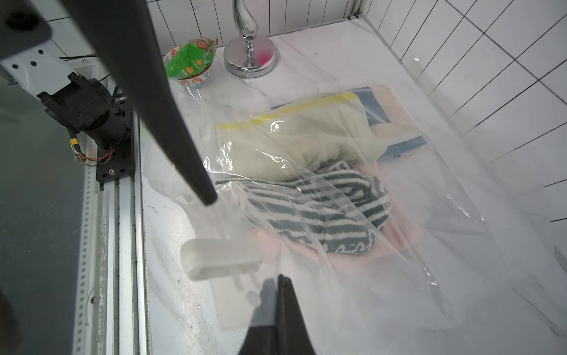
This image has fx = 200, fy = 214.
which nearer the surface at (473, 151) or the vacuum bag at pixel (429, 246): the vacuum bag at pixel (429, 246)
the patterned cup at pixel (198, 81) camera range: 461 mm
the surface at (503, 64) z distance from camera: 380 mm
